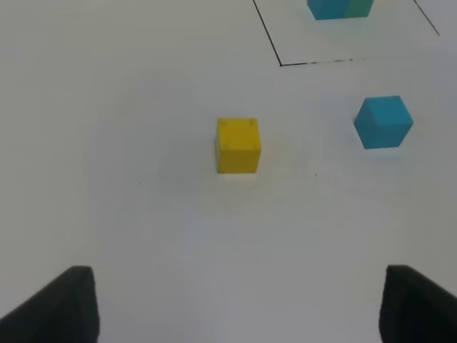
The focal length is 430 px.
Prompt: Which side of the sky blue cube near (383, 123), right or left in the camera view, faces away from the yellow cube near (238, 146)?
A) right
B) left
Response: A) right

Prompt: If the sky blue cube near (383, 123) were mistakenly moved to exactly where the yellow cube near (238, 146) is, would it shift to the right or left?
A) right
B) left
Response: B) left

